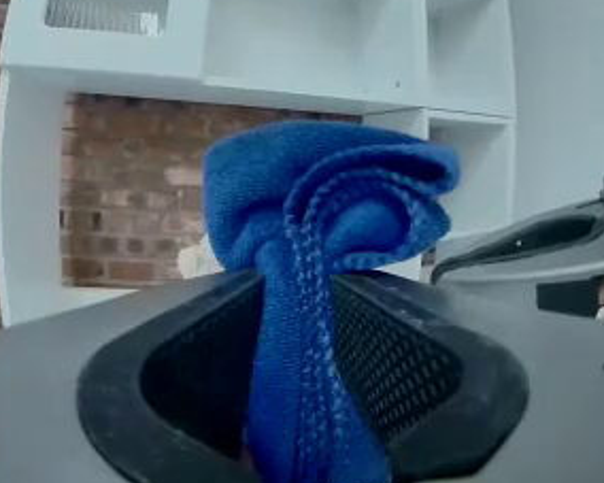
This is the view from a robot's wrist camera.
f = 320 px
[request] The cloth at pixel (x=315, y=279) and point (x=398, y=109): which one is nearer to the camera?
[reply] The cloth at pixel (x=315, y=279).
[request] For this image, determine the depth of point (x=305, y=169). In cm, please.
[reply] 10.8 centimetres.
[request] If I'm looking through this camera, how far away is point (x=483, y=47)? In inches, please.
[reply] 24.4 inches.
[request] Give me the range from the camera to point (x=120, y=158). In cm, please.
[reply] 64.7 centimetres.
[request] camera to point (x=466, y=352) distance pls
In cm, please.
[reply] 7.0 centimetres.
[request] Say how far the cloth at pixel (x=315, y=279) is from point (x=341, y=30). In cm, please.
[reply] 74.3 centimetres.
